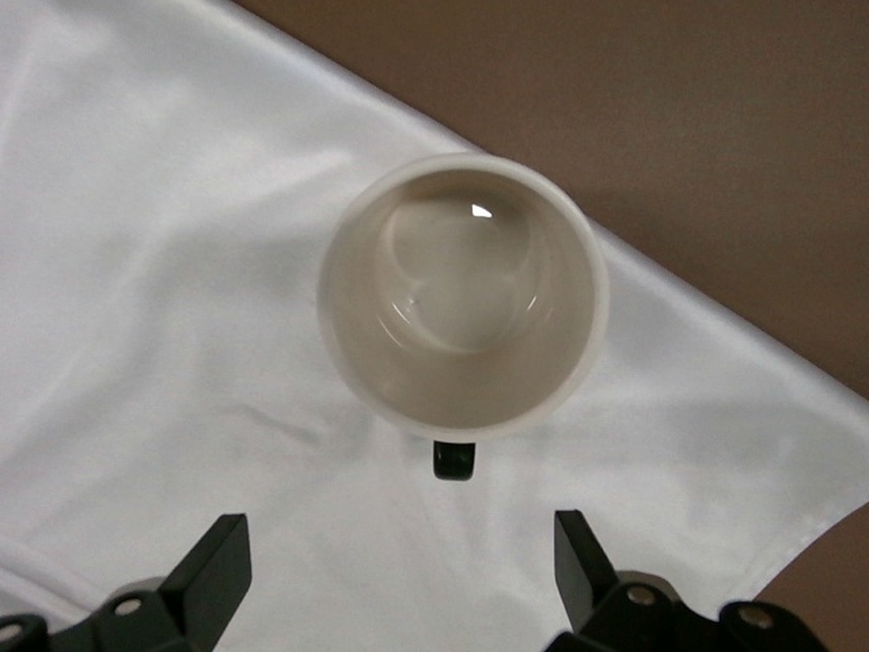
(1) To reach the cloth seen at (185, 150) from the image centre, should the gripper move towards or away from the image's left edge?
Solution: towards
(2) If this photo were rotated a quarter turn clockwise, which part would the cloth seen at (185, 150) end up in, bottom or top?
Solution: top
